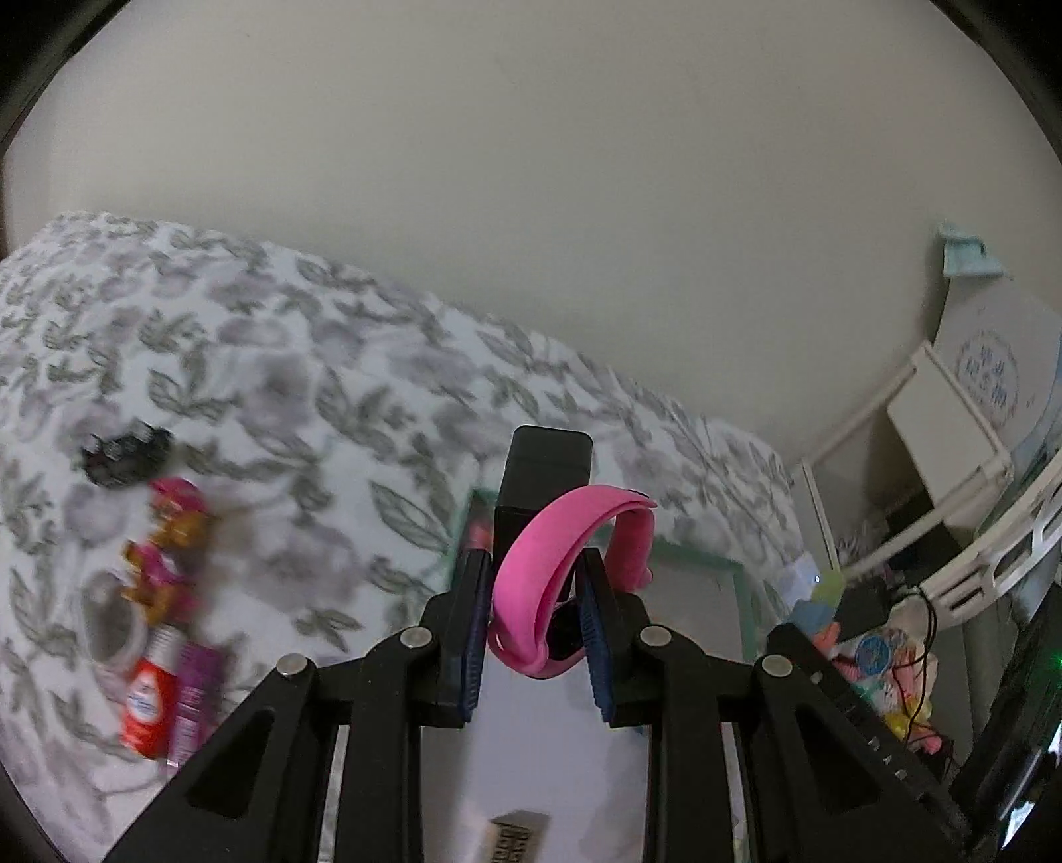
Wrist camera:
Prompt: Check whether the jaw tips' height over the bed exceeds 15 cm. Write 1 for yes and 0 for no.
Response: 0

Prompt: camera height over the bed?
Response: Around 22.5 cm

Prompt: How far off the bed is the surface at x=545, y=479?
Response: Around 13.3 cm

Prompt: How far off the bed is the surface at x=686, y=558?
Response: Around 1.8 cm

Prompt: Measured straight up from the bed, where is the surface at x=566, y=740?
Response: Around 0.0 cm

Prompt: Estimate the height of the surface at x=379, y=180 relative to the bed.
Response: Around 9.3 cm

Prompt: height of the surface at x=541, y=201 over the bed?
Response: Around 12.6 cm

